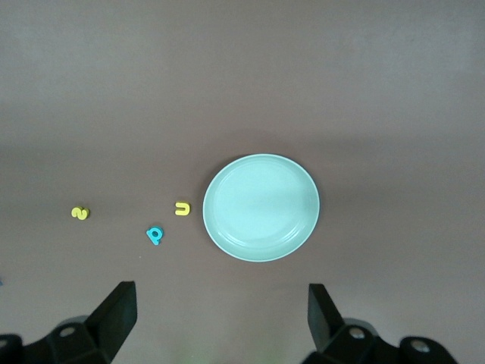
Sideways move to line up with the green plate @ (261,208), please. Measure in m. 0.045 metres to the right.
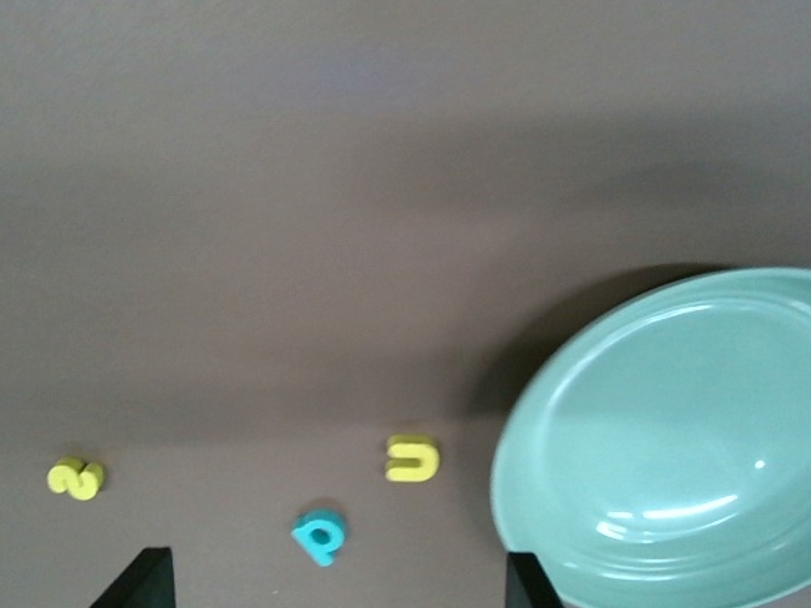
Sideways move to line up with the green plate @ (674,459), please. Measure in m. 0.157 metres to the right.
